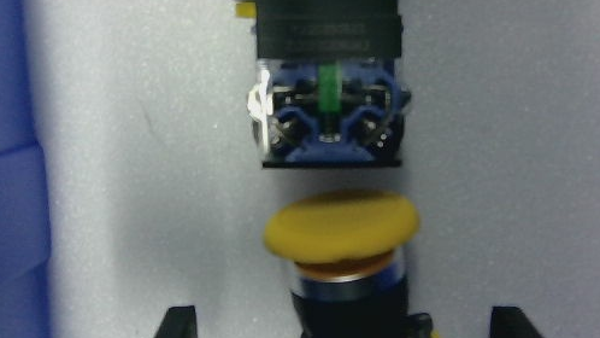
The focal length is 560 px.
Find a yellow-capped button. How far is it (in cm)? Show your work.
Pixel: (342, 225)
Opposite edges: (264, 236), (417, 216)
Span in pixels = √((417 - 264)² + (236 - 216)²) = 154 px
Actual span ≈ 3.8 cm
Depth = focal length · actual span / span in pixels = 560 · 3.8 / 154 = 13.8 cm
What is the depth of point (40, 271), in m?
0.157
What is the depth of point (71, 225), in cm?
16.0
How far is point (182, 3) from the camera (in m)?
0.153
